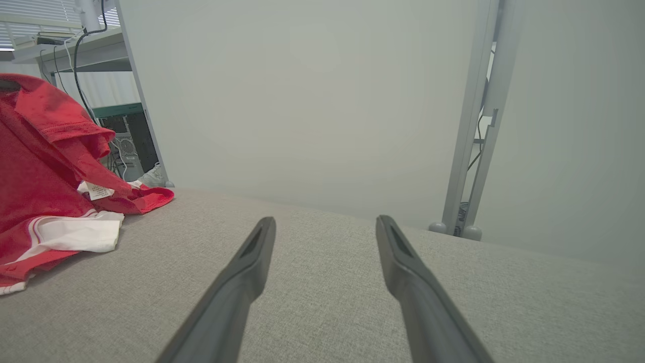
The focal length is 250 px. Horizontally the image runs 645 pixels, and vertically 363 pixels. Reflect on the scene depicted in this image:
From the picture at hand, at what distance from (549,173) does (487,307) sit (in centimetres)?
42.2

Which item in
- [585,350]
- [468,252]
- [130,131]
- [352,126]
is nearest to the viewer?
[585,350]

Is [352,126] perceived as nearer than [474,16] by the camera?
No

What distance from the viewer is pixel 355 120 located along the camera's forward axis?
58.1cm

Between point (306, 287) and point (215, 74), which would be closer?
point (306, 287)

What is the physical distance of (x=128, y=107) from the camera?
4.537 ft

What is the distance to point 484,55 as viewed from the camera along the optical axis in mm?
446

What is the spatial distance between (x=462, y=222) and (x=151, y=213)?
2.092ft

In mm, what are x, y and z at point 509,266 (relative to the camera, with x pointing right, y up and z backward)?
(204, -71, -264)

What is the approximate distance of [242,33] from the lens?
24.12 inches

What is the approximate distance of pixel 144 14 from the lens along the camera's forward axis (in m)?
0.70

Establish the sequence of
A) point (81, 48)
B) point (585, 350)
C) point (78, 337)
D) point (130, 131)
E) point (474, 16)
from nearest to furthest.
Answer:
1. point (585, 350)
2. point (78, 337)
3. point (474, 16)
4. point (81, 48)
5. point (130, 131)

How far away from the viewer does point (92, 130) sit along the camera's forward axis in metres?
0.32

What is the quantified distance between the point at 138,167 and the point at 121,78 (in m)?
1.44

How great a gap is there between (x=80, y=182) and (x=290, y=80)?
46.3 cm

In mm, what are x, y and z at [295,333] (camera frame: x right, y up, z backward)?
(-19, -100, -188)

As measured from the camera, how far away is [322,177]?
26.44 inches

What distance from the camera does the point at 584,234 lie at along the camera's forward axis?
18.60 inches

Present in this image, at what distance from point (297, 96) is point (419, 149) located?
0.32 metres

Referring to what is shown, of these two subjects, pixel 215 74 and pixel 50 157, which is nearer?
pixel 50 157

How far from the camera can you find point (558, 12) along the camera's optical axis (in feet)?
1.24

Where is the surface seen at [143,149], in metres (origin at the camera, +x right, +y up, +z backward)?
(-1.070, 0.313, -1.491)

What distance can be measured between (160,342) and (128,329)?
0.04 meters
